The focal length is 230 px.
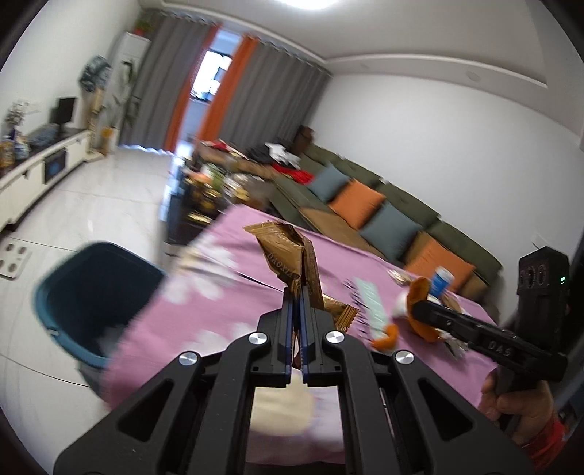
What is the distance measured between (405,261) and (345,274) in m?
1.34

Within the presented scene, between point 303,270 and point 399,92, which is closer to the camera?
point 303,270

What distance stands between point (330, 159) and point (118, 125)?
2.92 metres

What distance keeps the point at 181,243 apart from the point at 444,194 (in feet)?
6.45

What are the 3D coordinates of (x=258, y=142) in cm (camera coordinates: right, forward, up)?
(-51.8, 330.9, 148.8)

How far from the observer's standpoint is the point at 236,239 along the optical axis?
342 mm

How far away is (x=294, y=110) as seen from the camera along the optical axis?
10.539 ft

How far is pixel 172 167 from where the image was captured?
7.942 ft

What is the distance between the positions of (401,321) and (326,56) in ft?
12.00

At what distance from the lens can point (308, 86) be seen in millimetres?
3044

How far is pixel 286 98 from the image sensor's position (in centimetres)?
305.4

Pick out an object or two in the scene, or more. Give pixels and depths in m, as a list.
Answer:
- gold wrapper (292, 252): 0.126 m

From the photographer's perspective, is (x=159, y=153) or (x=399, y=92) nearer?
(x=399, y=92)

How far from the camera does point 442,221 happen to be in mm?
1472

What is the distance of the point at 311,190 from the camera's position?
232.5 cm

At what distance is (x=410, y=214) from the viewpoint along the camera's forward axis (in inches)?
63.27

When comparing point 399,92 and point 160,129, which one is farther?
point 160,129

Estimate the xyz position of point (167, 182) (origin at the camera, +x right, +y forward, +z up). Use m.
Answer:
(-1.286, 2.015, 0.556)
